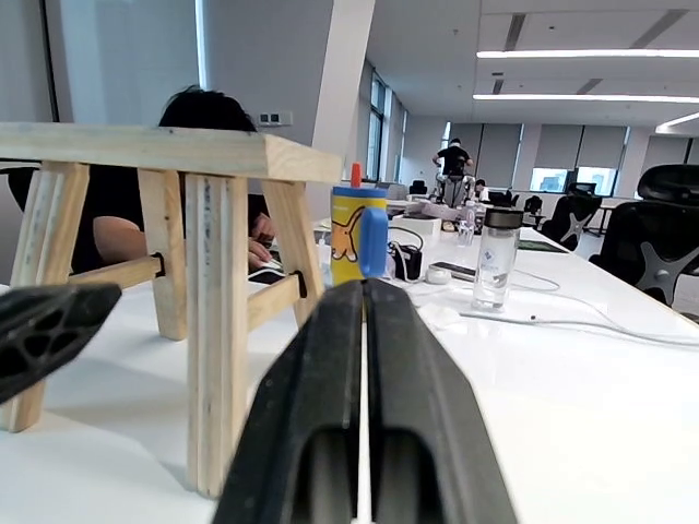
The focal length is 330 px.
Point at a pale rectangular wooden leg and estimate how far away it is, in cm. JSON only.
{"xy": [216, 201], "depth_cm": 20.9}
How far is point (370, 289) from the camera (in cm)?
8.6
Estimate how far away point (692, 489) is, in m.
0.244
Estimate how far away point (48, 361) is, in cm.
11.8
